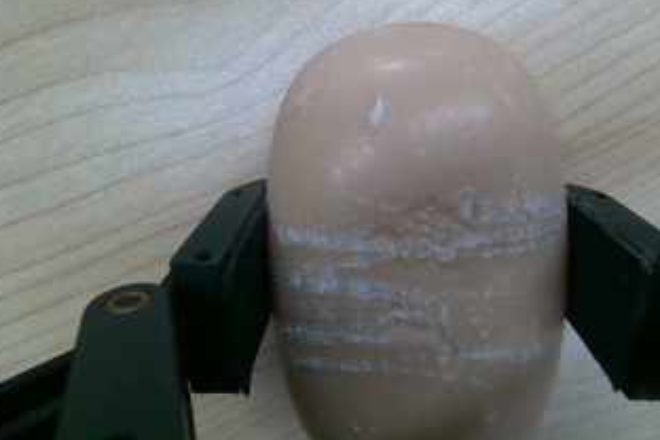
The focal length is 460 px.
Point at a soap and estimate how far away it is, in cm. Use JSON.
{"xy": [417, 189], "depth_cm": 6.8}
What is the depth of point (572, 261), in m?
0.082
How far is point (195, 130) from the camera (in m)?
0.105
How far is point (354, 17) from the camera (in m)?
0.101
